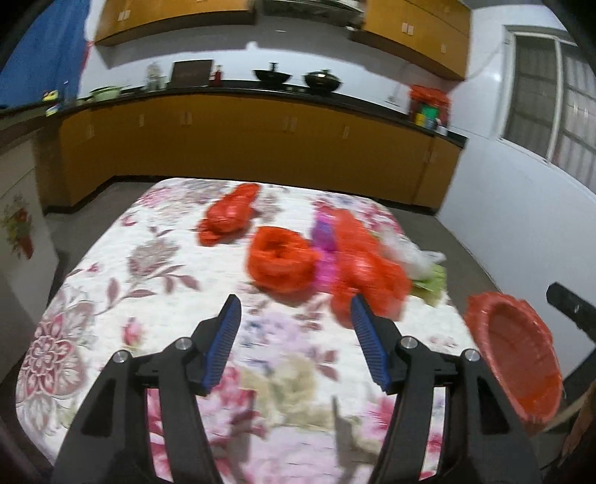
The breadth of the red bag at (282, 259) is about seven centimetres.
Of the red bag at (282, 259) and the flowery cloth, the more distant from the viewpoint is the red bag.
